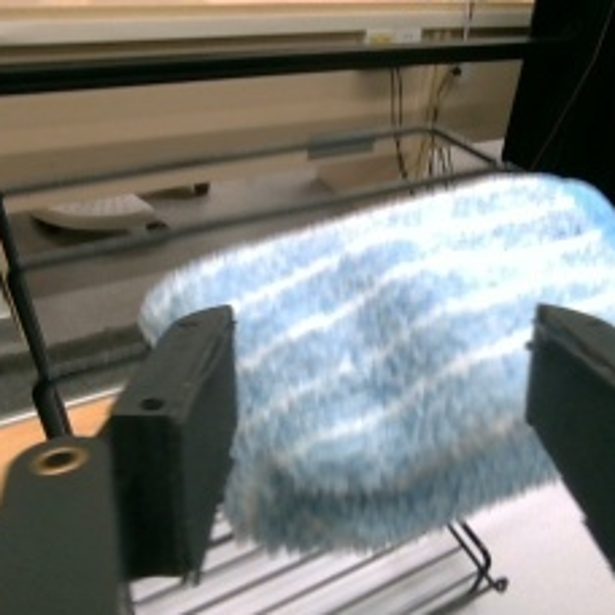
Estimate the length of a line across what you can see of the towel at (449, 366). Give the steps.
Real span ≈ 8.4 cm
Opposite edges: (381, 205), (505, 499)
Span in the image = √((505 − 381)² + (499 − 205)²) = 319 px
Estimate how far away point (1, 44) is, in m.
1.079
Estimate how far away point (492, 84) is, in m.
1.741
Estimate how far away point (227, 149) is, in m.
1.477
